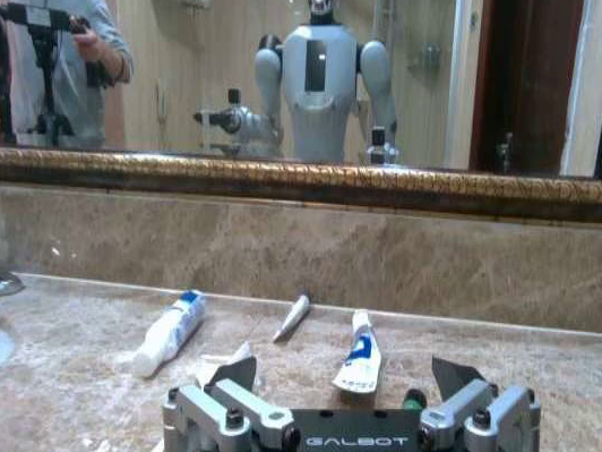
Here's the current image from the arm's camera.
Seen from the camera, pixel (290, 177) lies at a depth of two feet.
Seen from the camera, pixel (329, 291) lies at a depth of two feet.
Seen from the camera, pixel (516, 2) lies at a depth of five feet.
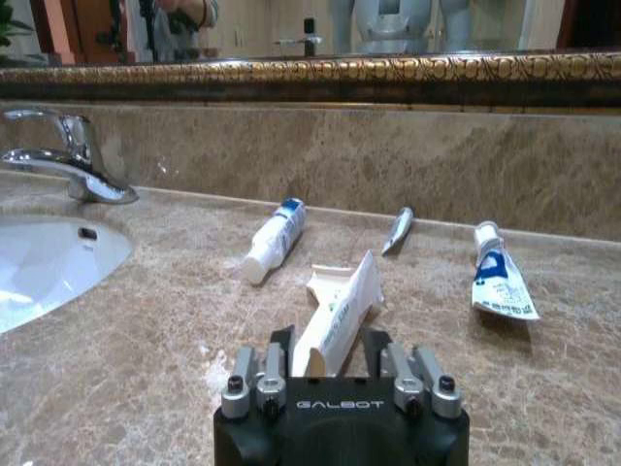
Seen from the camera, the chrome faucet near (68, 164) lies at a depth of two feet.
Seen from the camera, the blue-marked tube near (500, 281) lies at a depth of one foot.
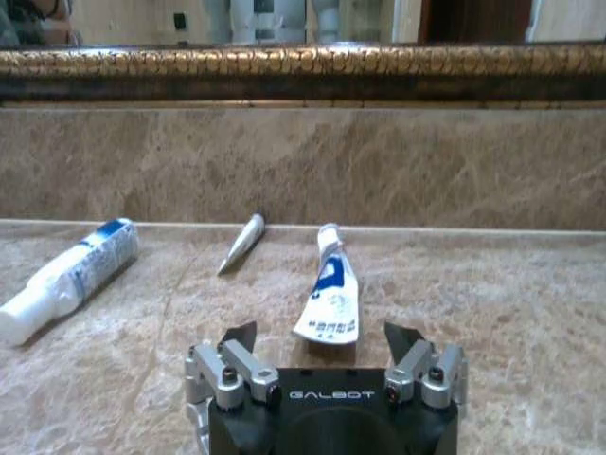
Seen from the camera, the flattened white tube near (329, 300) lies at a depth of one foot.
